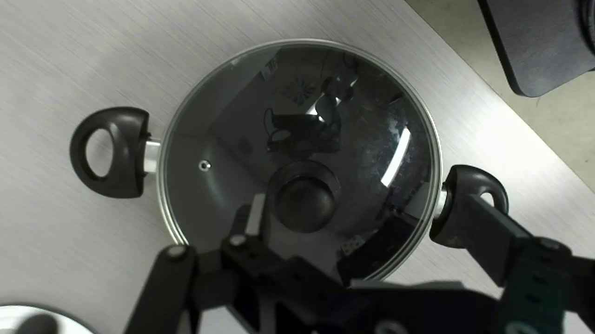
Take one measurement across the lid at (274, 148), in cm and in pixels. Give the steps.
Actual span ≈ 23.5 cm
Edges: (169, 126), (439, 184)
Apparent span = sqrt((439 - 169)^2 + (184 - 126)^2) = 276 px
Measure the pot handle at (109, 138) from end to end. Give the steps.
Actual span ≈ 7.8 cm
Edges: (104, 195), (113, 107)
Apparent span = sqrt((113 - 104)^2 + (195 - 107)^2) = 88 px
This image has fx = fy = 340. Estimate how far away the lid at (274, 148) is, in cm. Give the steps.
Depth = focal length * actual span / apparent span = 340 * 23.5 / 276 = 28.9 cm
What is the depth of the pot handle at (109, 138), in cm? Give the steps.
Depth = focal length * actual span / apparent span = 340 * 7.8 / 88 = 30.1 cm
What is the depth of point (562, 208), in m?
0.435
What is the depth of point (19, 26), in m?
0.358
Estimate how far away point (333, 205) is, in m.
0.253
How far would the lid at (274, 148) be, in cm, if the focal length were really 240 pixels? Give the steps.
Depth = focal length * actual span / apparent span = 240 * 23.5 / 276 = 20.4 cm
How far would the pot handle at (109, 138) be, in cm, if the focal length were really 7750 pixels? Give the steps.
Depth = focal length * actual span / apparent span = 7750 * 7.8 / 88 = 686.9 cm
